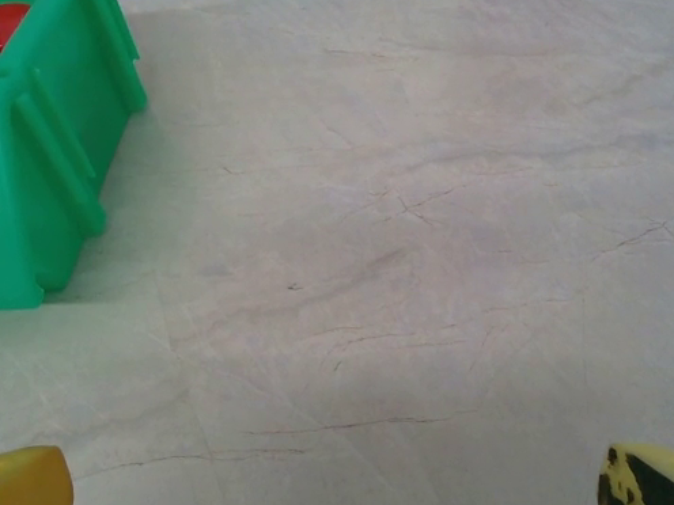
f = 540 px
Q: Range to the point at x=495, y=291, in mm? A rough figure will do. Digits only.
A: 195
Q: Range to the point at x=663, y=437, in mm? A rough figure will do. Digits only.
A: 157
Q: Say the depth of the point at x=392, y=99. Use mm. A rough figure will do. Digits only.
A: 277
